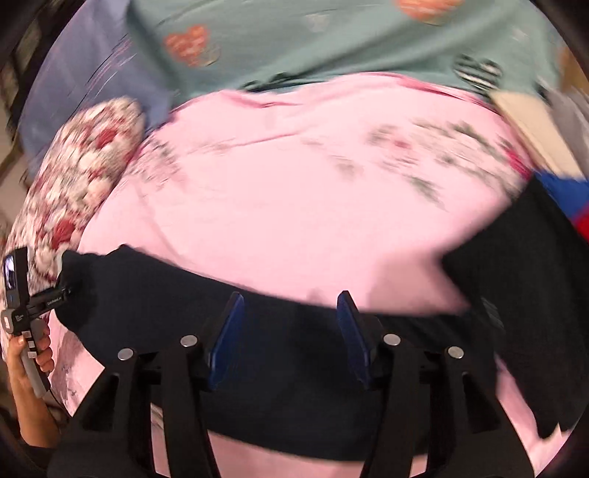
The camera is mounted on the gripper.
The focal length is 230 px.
Along the camera's viewing axis, the spot at (x=249, y=238) is 271 millimetres out.
The image puts the spot at (x=425, y=289) at a depth of 190 millimetres.
The spot at (x=205, y=221) appears at a camera distance of 304 millimetres.
Of the spot at (x=258, y=214) and the spot at (x=309, y=257), the one nearer the lens is the spot at (x=309, y=257).
The depth at the spot at (x=469, y=154) is 268 millimetres.
The spot at (x=244, y=217) sits 291 millimetres from the camera.
Measured point to point, the spot at (x=469, y=154) and the spot at (x=258, y=214) are 352 millimetres apart.
